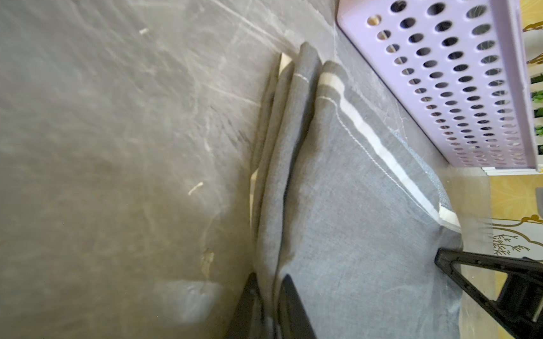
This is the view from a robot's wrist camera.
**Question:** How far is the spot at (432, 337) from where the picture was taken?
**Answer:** 20.0 cm

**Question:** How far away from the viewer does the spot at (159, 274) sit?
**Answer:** 7.5 cm

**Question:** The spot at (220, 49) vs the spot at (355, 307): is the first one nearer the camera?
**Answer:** yes

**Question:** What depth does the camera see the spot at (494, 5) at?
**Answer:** 11.9 cm

